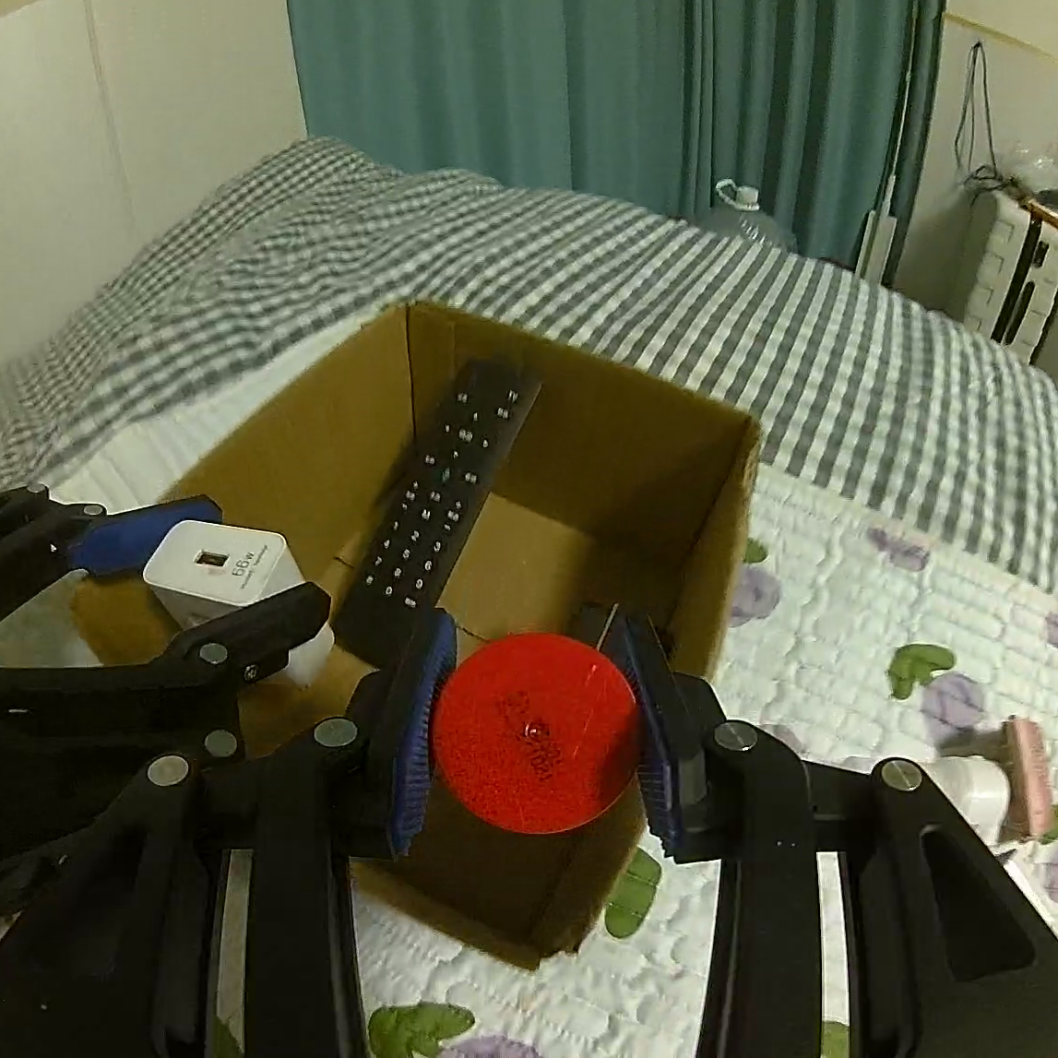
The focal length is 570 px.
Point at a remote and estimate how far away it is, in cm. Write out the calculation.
Position in the image: (415, 548)
Edge pixels: (362, 658), (504, 364)
Size in pixels = √((504 − 362)² + (658 − 364)²) = 326 px
Physical size ≈ 15.3 cm
Distance from the camera = focal length × physical size ÷ size in pixels = 570 × 15.3 ÷ 326 = 26.8 cm
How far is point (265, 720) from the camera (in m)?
0.221
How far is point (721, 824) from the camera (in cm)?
6.3
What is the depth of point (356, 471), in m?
0.283
